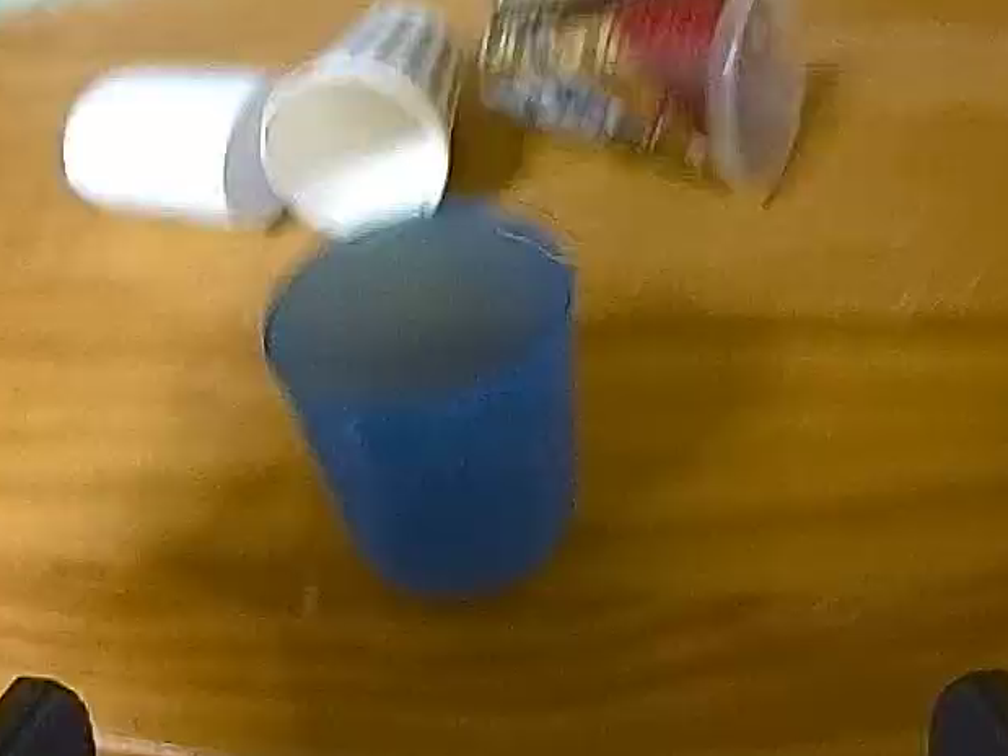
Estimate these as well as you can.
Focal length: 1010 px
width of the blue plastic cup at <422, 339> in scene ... 6 centimetres
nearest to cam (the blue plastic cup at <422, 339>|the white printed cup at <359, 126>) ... the blue plastic cup
